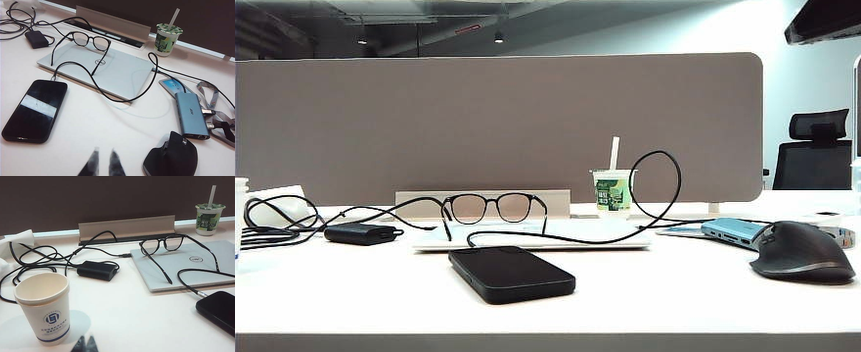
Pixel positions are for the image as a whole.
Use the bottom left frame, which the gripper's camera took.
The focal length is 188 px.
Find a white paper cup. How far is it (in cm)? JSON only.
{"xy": [43, 308], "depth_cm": 24.8}
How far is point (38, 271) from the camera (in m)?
0.513
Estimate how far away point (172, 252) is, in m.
0.530
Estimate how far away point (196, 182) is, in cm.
70.3
